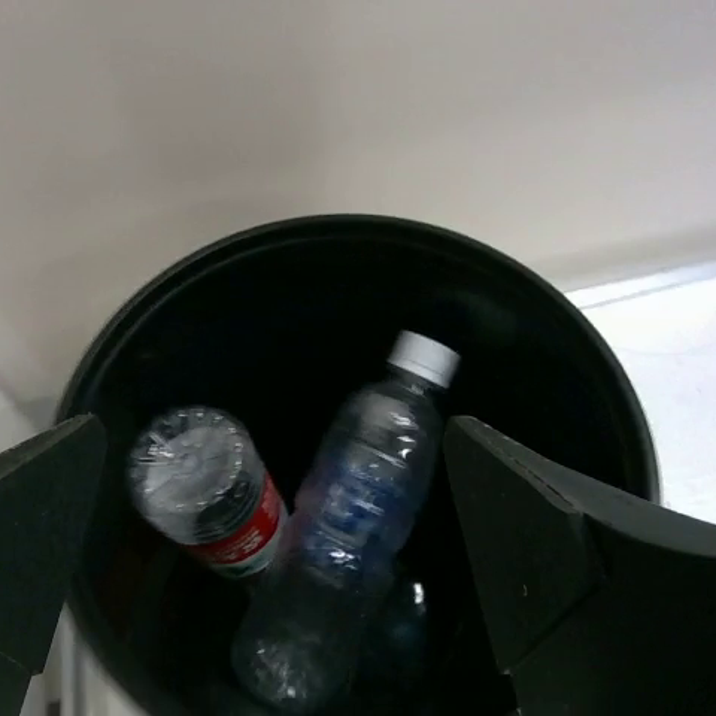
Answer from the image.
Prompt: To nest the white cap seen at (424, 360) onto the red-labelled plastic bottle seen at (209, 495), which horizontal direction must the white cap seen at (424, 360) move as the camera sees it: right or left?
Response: Left

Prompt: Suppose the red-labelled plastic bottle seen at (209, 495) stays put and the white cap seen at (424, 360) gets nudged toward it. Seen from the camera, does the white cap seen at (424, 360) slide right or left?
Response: Left

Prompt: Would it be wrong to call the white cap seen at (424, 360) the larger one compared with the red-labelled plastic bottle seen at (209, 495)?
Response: Yes

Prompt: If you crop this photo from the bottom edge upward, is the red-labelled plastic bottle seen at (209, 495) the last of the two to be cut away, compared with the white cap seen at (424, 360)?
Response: No

